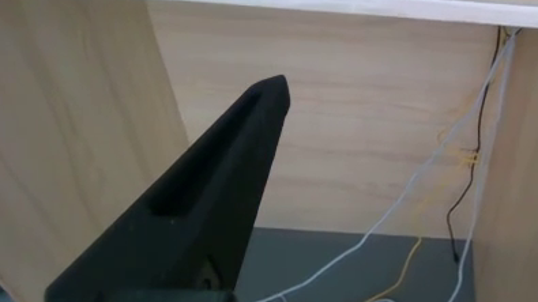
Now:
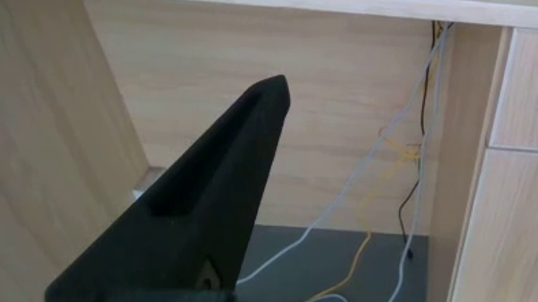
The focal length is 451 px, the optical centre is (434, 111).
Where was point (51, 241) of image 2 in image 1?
hidden
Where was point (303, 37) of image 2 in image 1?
[366, 44]
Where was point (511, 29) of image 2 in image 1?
out of view
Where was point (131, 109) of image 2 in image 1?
[185, 116]
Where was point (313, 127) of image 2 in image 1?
[368, 133]
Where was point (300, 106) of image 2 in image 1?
[353, 112]
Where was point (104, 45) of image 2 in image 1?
[165, 53]
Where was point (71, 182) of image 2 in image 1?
[136, 191]
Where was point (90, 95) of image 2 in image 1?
[153, 104]
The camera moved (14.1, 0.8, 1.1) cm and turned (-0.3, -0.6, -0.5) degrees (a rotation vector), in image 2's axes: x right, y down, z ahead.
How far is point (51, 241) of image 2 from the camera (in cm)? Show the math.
In image 1: hidden, so can't triangulate
Depth by eye ≈ 90.3 cm
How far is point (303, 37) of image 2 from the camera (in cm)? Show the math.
In image 1: (366, 44)
Lens distortion: small
Without the rotation = (366, 44) rotated by (0.3, 0.6, 0.5) degrees = (371, 41)
Parallax in x = 371 - 303 = 68 px
Pixels from centre = 371 - 434 = -63 px
Depth = (focal length × move right - pixels from centre × move ahead) / parallax = (451 × 14.1 - (-63) × 1.1) / 68 = (6359.1 - (-69.3)) / 68 = 6428.4 / 68 = 94.5 cm
